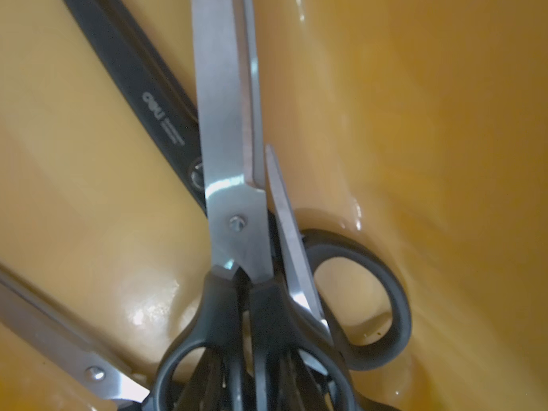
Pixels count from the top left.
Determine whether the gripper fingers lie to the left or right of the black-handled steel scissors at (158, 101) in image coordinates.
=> right
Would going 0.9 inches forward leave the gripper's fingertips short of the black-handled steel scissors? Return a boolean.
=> False
